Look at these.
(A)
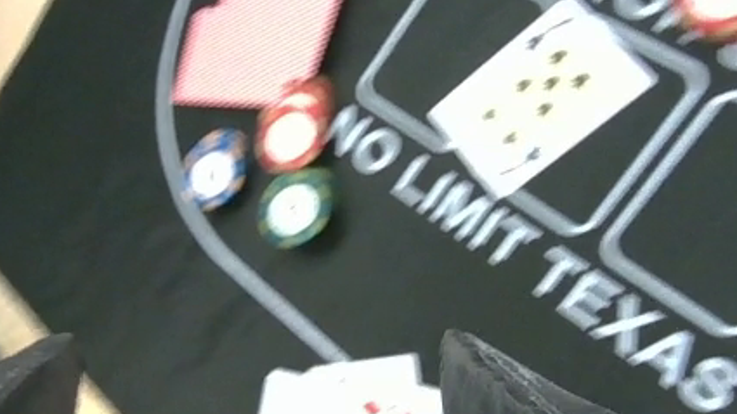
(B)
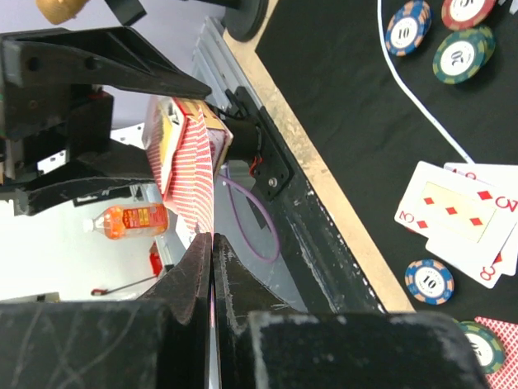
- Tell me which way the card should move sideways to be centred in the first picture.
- Left.
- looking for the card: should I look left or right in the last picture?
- Right.
